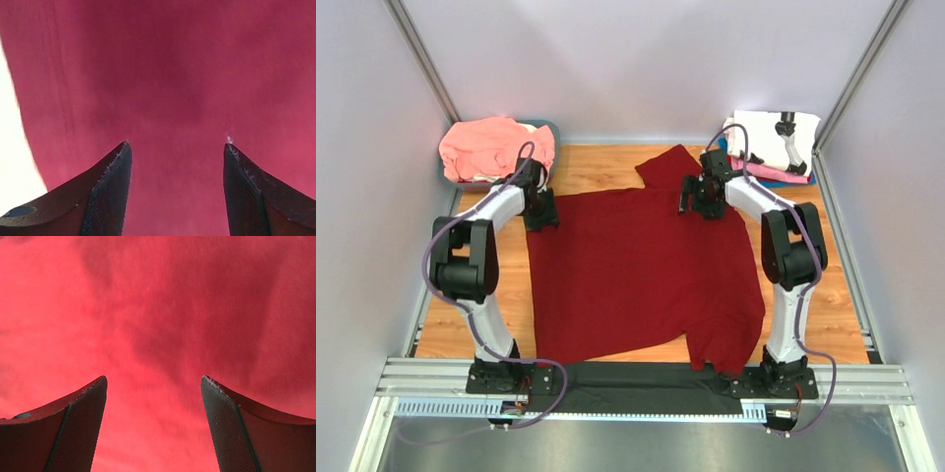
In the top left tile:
How far must the end effector move forward until its tips are level with the cloth seen at (240, 32)?
4.9 cm
lateral offset of the cloth seen at (240, 32) from the gripper fingers?
Right by 3.0 cm
